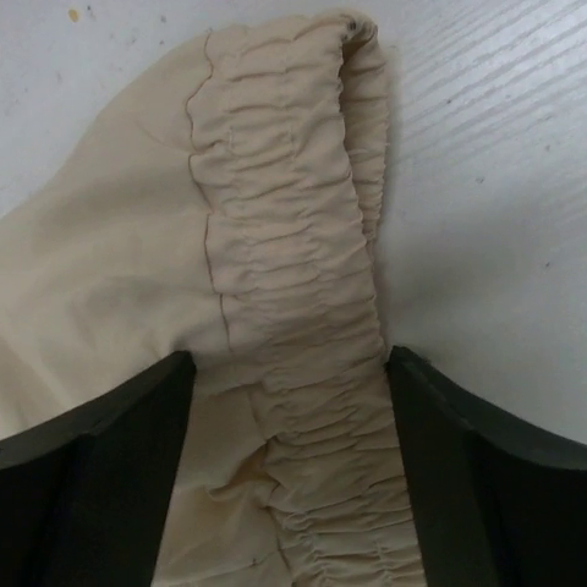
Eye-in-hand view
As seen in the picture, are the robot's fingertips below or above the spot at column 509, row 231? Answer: below
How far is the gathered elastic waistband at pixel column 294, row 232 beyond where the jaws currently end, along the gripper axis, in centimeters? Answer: approximately 1.9 centimetres
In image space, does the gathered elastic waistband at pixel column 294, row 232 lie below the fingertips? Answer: no
